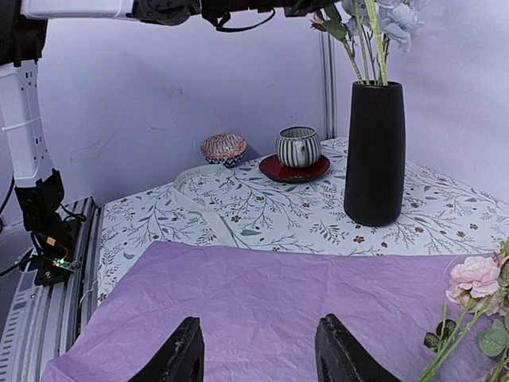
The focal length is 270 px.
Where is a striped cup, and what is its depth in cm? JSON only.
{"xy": [299, 149], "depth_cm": 52.9}
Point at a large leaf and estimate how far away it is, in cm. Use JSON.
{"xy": [335, 28], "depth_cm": 32.4}
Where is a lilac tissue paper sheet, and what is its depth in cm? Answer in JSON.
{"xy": [258, 302], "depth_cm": 29.6}
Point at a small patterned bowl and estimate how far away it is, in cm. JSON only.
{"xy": [223, 149], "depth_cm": 67.3}
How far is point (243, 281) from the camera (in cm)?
33.0
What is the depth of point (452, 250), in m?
0.314
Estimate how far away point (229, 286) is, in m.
0.324
